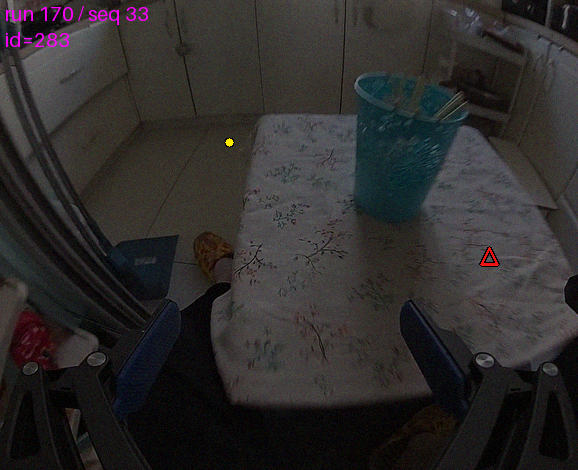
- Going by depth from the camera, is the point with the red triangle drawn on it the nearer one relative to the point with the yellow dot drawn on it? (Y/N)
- Y.
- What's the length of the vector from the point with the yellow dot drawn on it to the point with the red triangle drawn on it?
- About 117.9 centimetres.
